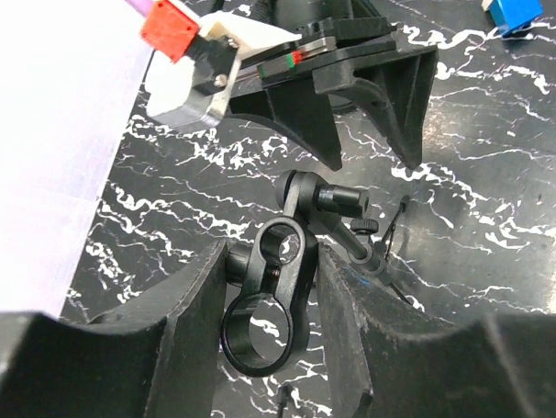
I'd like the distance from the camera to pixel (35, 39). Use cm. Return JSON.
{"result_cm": 52.4}
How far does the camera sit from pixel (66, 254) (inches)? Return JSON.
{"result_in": 25.7}
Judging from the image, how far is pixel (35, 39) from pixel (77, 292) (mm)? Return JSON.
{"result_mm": 428}
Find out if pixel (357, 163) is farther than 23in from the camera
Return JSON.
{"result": false}
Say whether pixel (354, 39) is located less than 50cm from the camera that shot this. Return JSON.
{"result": true}
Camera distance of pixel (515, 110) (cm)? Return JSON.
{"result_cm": 39.4}
